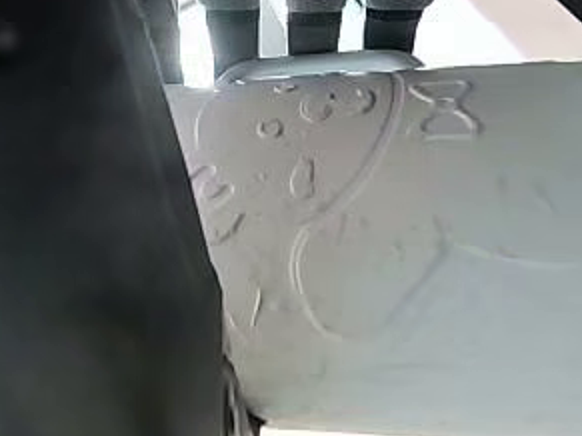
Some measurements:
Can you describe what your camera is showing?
A pale grey surface with raised outlines and curved lines fills most of the view, with a large dark object on the left and black finger-like pieces at the top.
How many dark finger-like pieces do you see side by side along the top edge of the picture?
Three
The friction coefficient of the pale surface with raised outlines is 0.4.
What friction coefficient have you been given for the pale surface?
The friction coefficient of the pale surface is 0.4.
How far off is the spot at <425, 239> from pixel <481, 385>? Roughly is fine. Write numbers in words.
two centimetres
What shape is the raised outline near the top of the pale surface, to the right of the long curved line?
An hourglass shape
